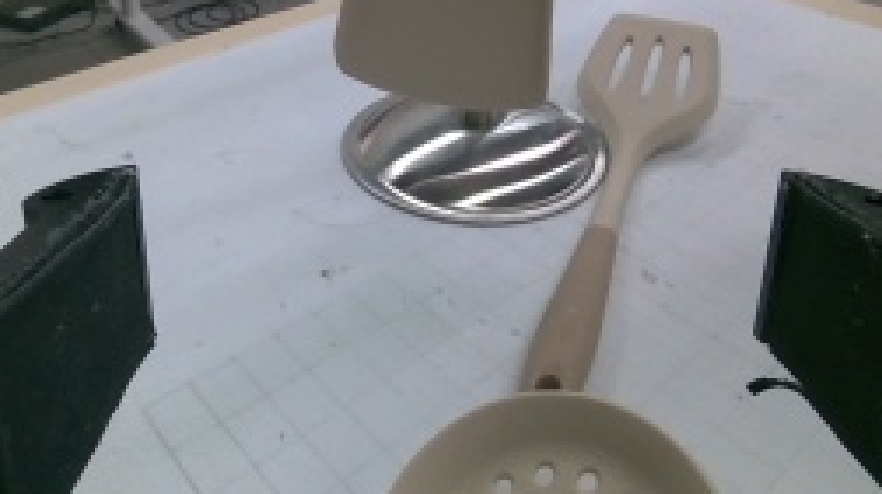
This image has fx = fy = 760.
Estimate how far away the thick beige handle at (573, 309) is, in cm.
29.9
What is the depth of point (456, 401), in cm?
28.6
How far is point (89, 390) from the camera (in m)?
0.077
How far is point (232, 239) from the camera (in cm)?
36.9
